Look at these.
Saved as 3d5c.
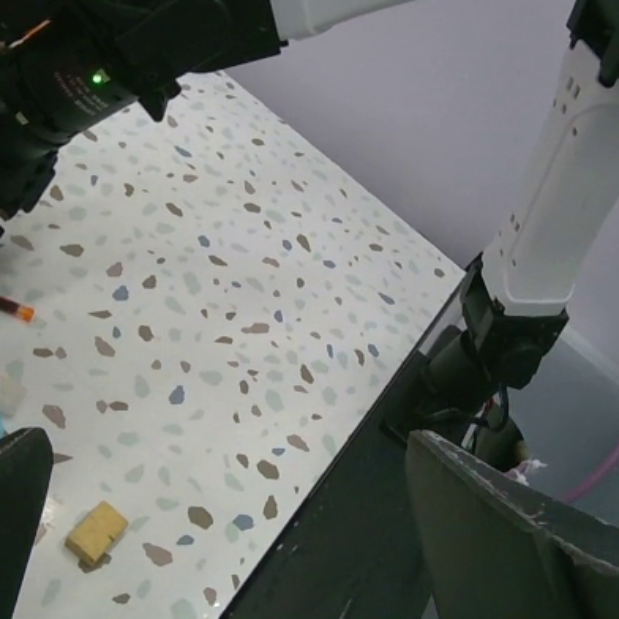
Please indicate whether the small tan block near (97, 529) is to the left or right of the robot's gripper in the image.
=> left
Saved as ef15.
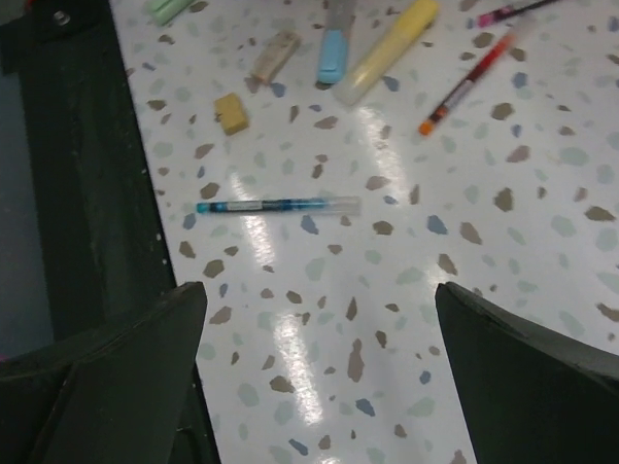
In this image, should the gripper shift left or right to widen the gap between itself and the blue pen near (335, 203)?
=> left
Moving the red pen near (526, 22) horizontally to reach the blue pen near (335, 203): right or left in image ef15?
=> left
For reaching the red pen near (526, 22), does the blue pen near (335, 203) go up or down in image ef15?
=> up
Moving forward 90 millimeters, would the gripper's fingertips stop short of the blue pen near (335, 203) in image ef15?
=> Yes.
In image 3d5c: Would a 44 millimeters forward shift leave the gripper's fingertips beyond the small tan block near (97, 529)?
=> No.
